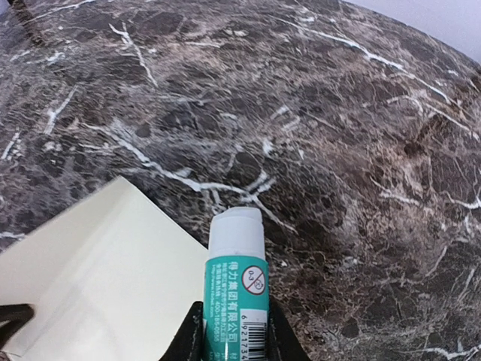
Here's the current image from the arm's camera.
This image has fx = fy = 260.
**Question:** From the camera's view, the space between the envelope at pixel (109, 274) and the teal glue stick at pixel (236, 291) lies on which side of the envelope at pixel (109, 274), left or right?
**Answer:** right

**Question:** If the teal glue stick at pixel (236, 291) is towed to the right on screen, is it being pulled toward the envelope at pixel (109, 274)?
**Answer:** no

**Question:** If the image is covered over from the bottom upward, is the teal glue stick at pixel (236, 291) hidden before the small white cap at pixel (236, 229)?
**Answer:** yes

